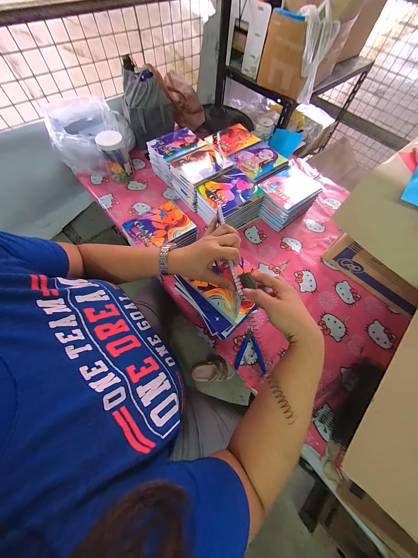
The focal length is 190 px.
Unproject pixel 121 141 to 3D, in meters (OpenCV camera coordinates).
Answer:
(-0.328, -0.512, 0.711)

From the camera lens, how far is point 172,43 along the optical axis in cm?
87.2

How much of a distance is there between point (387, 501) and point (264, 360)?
311 millimetres

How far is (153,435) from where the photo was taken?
0.206 metres

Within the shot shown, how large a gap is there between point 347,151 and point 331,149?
108mm

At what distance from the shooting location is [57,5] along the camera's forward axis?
58.3cm

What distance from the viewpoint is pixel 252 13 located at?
0.794 meters

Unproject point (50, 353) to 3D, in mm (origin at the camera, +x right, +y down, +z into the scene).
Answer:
(-163, 77, 196)

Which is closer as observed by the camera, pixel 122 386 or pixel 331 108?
pixel 122 386

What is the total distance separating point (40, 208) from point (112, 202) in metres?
0.403

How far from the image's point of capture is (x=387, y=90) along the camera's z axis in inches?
46.92

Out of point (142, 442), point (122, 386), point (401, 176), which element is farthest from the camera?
point (401, 176)

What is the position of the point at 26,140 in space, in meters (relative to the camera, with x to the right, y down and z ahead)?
(-0.678, -0.513, 0.709)

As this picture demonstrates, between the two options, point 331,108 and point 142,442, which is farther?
point 331,108

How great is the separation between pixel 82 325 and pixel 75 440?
0.126 m

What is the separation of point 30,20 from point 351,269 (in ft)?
4.105

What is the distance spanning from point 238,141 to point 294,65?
1.222 feet

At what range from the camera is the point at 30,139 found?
0.712m

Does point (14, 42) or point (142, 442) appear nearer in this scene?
point (142, 442)

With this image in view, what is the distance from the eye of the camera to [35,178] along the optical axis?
31.22 inches

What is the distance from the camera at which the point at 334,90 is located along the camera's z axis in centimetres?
133.7

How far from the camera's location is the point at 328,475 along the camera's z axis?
0.429 m

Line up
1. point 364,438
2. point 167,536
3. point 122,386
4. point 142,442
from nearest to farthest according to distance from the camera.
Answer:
point 167,536 < point 142,442 < point 122,386 < point 364,438
